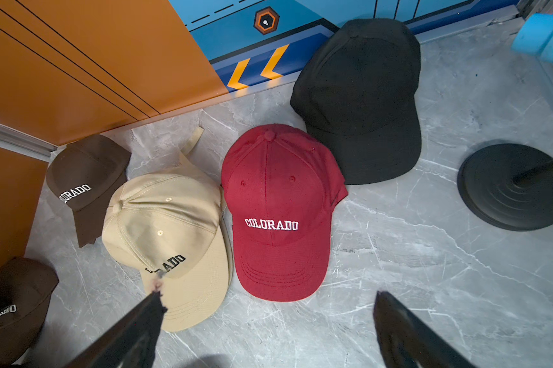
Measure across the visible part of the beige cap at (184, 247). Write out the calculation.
Actual span: about 23.4 cm
Opposite edges: (135, 178), (222, 301)
Span in pixels = sqrt((222 - 135)^2 + (301 - 178)^2) = 151 px
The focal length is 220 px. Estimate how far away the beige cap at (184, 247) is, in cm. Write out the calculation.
Depth = focal length * actual span / span in pixels = 220 * 23.4 / 151 = 34.1 cm
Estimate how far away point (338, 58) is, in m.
0.321
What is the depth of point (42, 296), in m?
0.487
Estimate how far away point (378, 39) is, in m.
0.308
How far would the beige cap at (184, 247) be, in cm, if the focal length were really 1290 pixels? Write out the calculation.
Depth = focal length * actual span / span in pixels = 1290 * 23.4 / 151 = 199.9 cm
